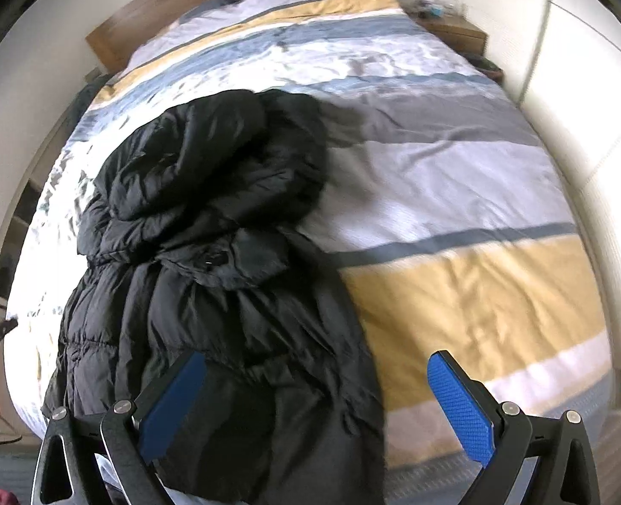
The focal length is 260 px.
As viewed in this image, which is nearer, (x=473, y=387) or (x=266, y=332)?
(x=473, y=387)

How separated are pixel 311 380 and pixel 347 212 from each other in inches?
8.86

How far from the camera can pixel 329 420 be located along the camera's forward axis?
0.750ft

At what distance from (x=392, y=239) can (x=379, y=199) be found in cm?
6.6

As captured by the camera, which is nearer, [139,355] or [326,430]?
[326,430]

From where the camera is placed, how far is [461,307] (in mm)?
280

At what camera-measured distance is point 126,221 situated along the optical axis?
1.014 feet

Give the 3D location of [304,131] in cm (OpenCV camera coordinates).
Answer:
(-1.0, -17.8, 36.0)

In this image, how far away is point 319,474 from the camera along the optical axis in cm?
18.3

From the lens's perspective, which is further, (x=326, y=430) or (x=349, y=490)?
(x=326, y=430)

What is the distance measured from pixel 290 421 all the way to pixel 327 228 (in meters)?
0.245

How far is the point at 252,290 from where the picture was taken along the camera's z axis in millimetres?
303

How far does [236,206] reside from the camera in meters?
0.314

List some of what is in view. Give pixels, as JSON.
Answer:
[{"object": "nightstand", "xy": [452, 30]}, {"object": "wooden headboard", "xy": [110, 43]}]

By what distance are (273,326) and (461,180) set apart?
0.355 m

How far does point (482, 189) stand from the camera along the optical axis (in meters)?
0.348

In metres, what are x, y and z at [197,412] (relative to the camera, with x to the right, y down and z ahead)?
(-0.126, 0.172, 0.230)

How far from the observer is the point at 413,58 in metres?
0.532
